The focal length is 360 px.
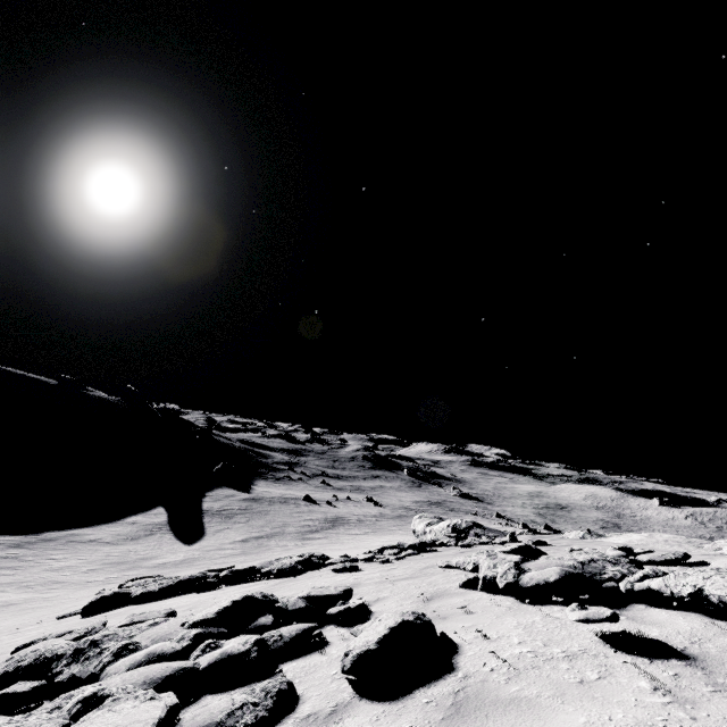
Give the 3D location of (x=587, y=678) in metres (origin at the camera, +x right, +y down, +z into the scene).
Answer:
(1.90, 2.67, 3.08)

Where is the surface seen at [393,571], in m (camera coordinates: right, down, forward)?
(0.87, 6.00, 10.47)

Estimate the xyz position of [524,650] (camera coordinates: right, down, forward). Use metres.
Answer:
(1.66, 2.97, 3.76)

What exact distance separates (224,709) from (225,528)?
150 ft

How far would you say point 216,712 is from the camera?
10.9ft

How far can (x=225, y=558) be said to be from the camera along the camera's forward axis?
103ft

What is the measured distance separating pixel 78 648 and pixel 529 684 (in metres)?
6.80

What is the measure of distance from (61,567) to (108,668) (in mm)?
32895

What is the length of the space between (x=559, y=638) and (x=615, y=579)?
7.90 ft

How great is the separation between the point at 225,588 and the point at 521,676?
11132 mm

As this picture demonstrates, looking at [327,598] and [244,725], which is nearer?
[244,725]

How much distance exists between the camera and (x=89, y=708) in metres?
3.41

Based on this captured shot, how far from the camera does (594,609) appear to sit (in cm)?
407

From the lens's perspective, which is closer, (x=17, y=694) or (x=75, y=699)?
(x=75, y=699)

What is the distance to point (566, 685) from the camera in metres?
2.98

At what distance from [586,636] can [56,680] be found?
722cm

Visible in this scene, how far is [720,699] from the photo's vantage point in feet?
8.75

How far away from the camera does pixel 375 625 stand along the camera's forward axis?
14.0 feet

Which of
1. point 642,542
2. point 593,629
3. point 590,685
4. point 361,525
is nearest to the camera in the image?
point 590,685

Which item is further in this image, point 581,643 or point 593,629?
point 593,629

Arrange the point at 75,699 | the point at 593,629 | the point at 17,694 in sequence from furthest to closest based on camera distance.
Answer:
the point at 17,694 → the point at 593,629 → the point at 75,699

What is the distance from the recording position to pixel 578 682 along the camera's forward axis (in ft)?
9.95

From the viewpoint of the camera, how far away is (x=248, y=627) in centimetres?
571
